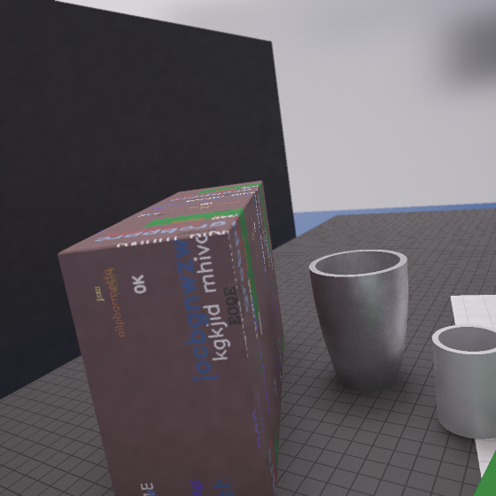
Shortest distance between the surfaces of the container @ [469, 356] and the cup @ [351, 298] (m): 0.031 m
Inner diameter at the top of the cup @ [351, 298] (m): 0.058 m
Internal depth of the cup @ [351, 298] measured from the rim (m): 0.083 m
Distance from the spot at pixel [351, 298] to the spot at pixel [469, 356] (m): 0.078 m
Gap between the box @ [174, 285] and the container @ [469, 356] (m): 0.096 m
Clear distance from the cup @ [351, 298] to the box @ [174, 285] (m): 0.030 m
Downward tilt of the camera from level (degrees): 13°
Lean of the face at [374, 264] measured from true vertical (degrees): 1°
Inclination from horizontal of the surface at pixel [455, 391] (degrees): 90°
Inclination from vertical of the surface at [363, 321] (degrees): 5°
